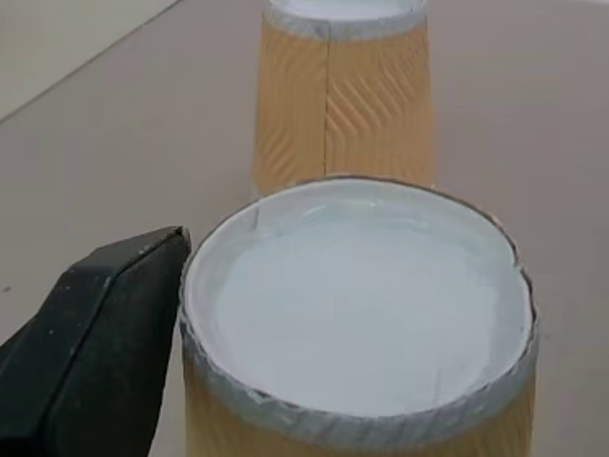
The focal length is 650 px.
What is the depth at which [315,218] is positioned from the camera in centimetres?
10.7

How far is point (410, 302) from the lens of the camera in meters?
0.089

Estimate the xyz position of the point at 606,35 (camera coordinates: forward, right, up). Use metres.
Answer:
(0.399, 0.194, 0.125)

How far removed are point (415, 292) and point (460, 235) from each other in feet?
0.056

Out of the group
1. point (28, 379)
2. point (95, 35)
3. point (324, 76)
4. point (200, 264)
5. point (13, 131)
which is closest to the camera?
point (28, 379)

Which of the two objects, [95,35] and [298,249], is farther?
[95,35]

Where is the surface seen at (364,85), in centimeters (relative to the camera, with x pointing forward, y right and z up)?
(19.0, 1.8, 4.2)

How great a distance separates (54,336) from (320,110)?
136 mm

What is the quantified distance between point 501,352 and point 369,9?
0.450ft

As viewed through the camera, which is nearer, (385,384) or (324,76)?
(385,384)

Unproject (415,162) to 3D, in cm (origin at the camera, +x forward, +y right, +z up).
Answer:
(21.5, 3.7, 2.2)

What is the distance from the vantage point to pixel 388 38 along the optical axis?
0.189 m

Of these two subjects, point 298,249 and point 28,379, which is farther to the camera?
point 298,249

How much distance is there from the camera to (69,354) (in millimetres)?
66

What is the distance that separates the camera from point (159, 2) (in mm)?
465

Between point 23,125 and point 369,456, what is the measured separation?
11.46 inches

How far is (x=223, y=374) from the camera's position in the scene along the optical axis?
3.13 inches

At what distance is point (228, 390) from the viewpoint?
0.259ft

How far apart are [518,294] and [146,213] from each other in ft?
0.620

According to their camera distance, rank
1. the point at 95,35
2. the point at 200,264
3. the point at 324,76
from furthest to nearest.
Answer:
the point at 95,35 → the point at 324,76 → the point at 200,264

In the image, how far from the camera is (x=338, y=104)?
0.192 metres

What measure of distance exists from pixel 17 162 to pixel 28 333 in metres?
0.242

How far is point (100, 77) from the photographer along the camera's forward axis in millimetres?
360
